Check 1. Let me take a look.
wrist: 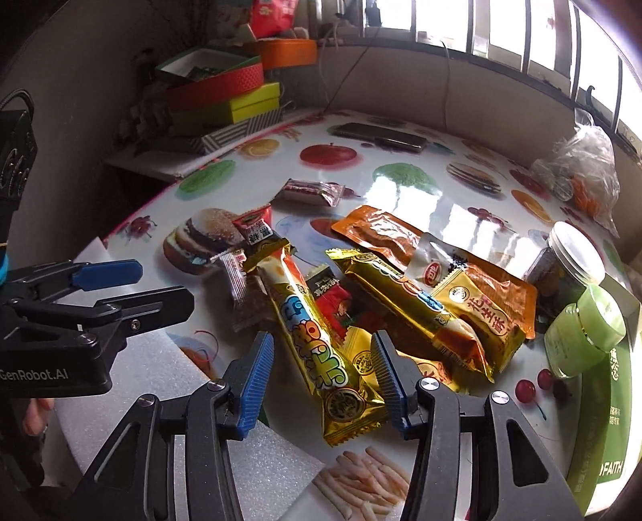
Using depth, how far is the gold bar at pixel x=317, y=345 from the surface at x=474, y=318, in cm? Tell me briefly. It's about 10.1 cm.
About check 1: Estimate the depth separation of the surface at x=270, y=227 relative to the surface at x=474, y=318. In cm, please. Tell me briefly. Roughly 6.2 cm farther from the camera.
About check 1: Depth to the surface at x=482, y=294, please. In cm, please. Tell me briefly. Maybe 13.8 cm.
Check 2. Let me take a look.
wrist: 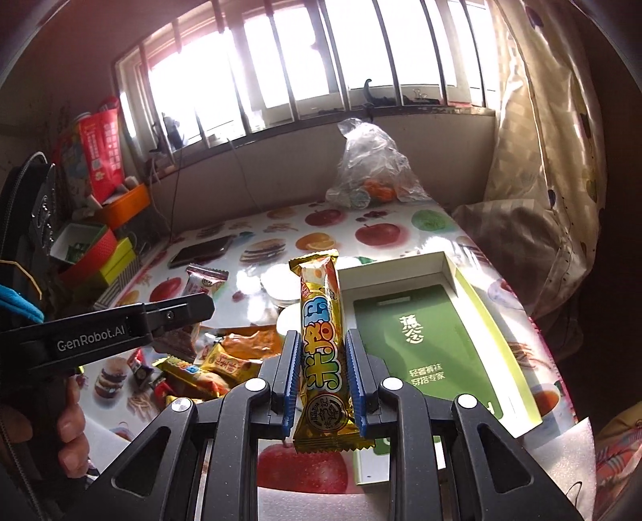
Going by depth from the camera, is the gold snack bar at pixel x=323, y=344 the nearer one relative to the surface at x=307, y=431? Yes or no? No.
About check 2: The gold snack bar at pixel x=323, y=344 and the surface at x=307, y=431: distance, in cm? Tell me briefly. My estimate is 4.1 cm.
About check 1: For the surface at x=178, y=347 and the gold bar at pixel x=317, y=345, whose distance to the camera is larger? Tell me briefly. The surface at x=178, y=347 lies farther out.
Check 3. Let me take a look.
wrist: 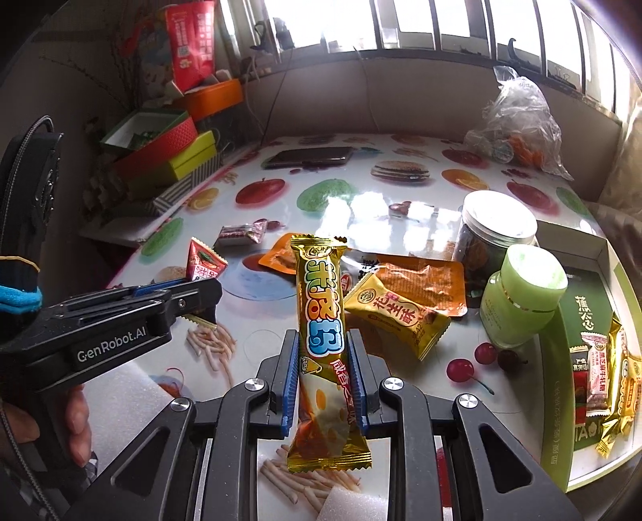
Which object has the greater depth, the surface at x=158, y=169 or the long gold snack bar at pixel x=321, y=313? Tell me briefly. That would be the surface at x=158, y=169.
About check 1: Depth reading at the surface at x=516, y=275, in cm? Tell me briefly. Its depth is about 17.7 cm.
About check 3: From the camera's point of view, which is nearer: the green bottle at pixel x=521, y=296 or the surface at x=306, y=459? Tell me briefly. Going with the surface at x=306, y=459.
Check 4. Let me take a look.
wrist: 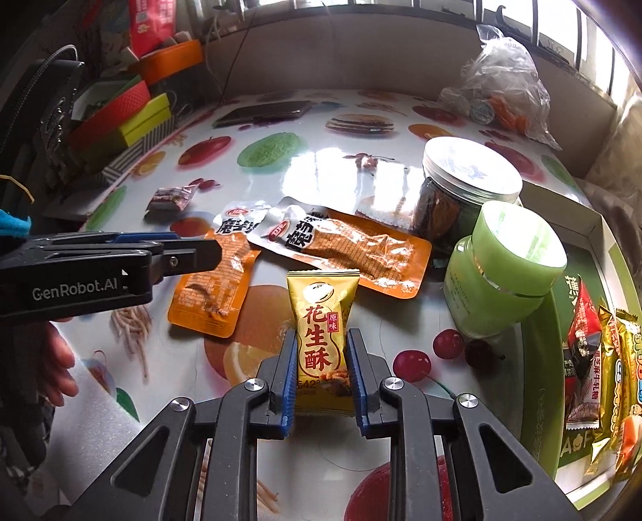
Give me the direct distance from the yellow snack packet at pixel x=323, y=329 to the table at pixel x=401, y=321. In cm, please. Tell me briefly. 4.9 cm or so.
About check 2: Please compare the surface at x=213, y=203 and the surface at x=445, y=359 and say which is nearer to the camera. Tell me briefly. The surface at x=445, y=359 is closer.
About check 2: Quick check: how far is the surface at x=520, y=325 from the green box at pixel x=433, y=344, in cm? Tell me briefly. I get 11.1 cm.
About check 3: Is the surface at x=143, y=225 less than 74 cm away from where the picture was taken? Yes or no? Yes.
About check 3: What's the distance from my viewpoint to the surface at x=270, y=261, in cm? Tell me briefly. About 24.5 cm.
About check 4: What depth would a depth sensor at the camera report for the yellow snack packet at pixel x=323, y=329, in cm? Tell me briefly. Estimated at 11.0 cm.
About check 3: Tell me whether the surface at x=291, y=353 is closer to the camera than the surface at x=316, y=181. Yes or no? Yes.
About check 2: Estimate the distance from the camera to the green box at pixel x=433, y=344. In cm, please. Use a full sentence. The camera is 22.6 cm from the green box at pixel x=433, y=344.
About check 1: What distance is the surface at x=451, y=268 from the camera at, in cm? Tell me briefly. 17.0 cm, roughly.
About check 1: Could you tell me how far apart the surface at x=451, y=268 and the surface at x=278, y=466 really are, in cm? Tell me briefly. It's about 17.6 cm.
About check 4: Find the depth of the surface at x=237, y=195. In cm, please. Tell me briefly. Maybe 21.6 cm.
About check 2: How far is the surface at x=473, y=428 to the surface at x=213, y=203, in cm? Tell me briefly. Just about 76.9 cm.
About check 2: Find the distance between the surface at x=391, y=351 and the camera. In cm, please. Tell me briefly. The camera is 23.5 cm from the surface at x=391, y=351.
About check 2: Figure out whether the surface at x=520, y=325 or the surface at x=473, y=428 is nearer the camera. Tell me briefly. Going with the surface at x=473, y=428.
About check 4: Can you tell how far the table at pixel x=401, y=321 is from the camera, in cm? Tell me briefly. 13.2 cm or so.
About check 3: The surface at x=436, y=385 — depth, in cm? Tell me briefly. Roughly 13.9 cm from the viewpoint.
